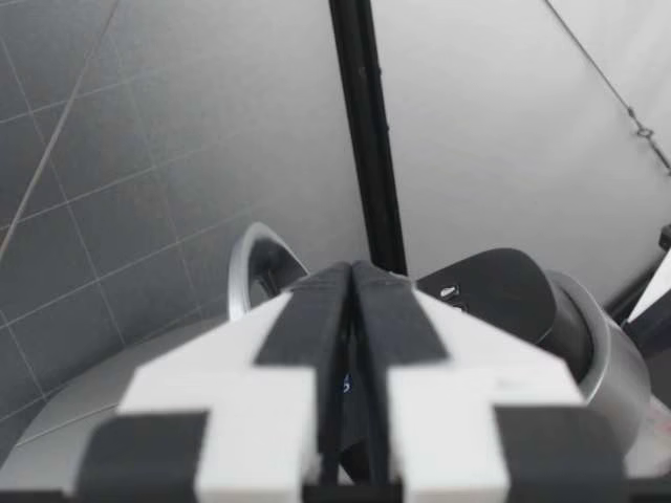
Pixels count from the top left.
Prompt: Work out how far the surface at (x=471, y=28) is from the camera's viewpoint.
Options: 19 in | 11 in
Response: 19 in

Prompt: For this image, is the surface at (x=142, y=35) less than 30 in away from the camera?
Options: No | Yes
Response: Yes

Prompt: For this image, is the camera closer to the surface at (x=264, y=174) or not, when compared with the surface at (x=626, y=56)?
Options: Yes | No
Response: Yes

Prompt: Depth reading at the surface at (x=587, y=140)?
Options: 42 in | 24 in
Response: 24 in

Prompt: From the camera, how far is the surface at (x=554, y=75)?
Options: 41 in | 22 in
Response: 22 in

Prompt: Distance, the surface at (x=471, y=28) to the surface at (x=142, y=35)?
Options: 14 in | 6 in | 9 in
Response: 9 in

